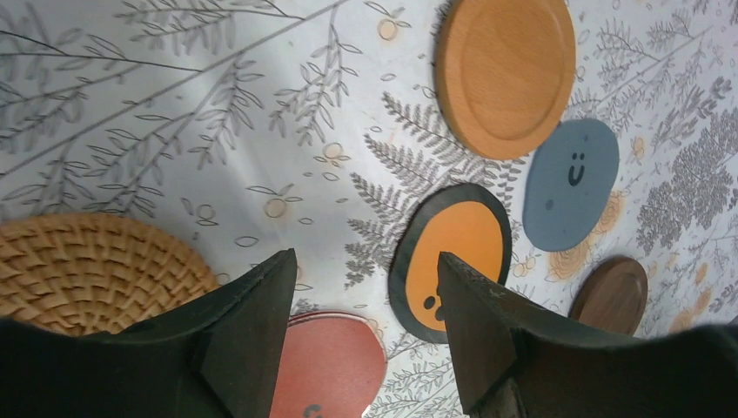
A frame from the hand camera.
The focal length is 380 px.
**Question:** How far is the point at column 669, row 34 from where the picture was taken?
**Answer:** 24.6 centimetres

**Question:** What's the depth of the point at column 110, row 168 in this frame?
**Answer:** 12.5 centimetres

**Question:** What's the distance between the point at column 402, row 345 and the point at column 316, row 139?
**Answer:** 11.9 centimetres

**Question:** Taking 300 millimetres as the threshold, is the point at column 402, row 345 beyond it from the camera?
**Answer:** nope

